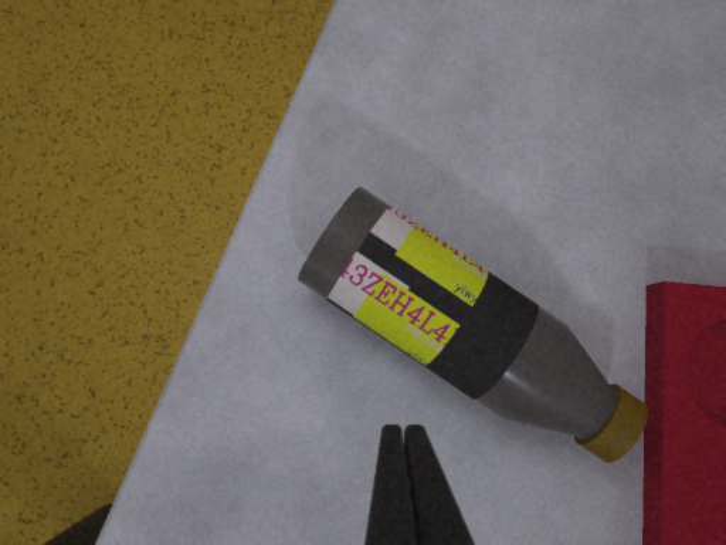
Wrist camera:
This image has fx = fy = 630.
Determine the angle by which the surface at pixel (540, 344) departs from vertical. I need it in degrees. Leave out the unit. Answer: 75
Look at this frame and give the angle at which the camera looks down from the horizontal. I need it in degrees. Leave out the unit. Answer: 81
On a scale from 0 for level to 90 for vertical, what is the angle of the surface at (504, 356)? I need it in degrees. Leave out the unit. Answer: 15
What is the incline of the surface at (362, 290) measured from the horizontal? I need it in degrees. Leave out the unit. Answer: 39
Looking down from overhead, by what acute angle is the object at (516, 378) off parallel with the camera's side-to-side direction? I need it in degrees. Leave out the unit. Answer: 34
